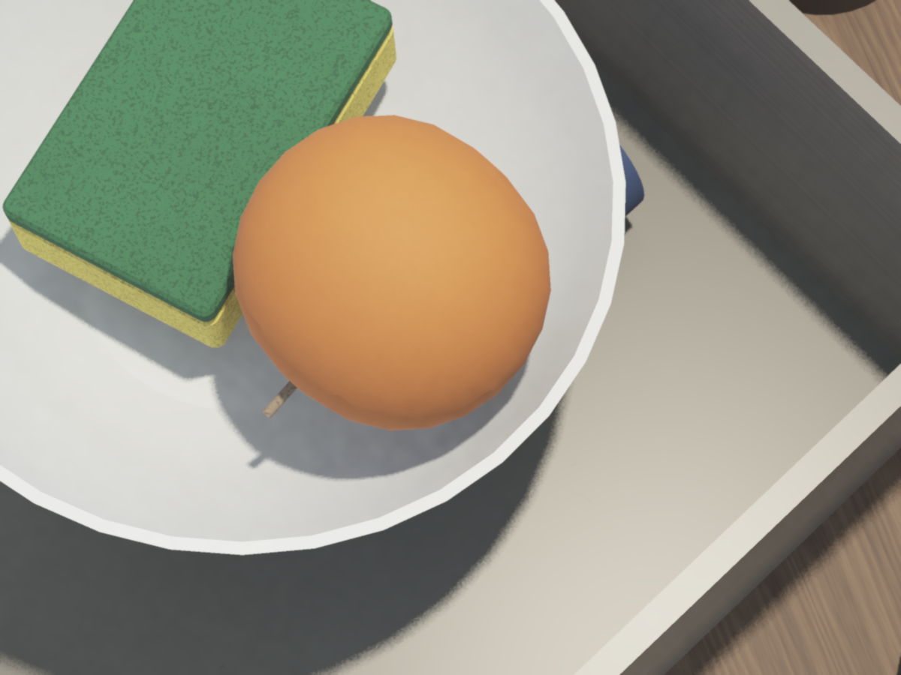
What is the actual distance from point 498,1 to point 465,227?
10.2cm

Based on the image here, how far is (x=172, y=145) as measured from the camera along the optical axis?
25.03 inches

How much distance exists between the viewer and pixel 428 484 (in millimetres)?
617

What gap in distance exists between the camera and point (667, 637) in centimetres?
60.5

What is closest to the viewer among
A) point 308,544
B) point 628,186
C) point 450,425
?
point 308,544

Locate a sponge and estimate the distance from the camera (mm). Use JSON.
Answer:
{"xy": [190, 143], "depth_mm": 636}

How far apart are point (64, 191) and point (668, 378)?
0.184m

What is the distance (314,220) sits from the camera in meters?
0.583

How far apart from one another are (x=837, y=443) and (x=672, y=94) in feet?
0.502

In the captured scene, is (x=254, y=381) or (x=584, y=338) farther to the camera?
(x=254, y=381)

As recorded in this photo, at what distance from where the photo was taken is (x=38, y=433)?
63.3 cm

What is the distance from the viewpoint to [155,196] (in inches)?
24.87

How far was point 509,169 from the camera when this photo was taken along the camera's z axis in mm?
671

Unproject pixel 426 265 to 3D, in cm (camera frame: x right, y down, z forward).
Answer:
(-0.5, -1.6, 57.8)

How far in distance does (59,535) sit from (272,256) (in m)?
0.155

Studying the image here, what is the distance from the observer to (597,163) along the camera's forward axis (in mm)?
644

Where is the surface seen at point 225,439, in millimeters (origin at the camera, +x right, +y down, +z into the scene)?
(-57, 26, 656)
